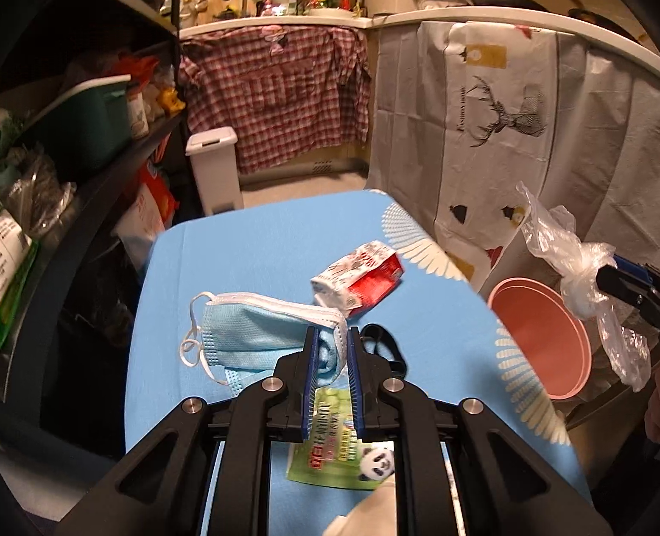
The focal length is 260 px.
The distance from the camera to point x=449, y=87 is 50.6 cm.
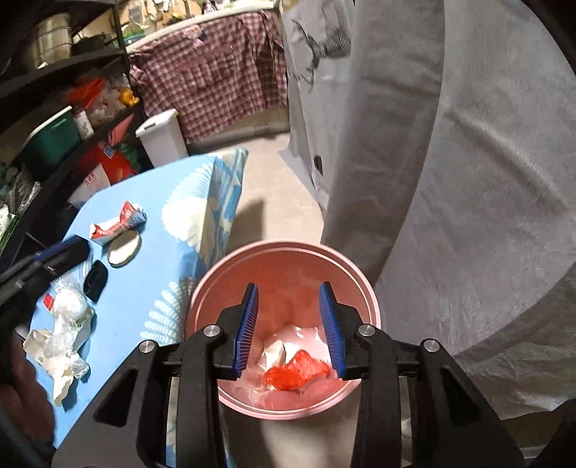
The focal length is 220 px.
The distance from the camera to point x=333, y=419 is 35.0 cm.
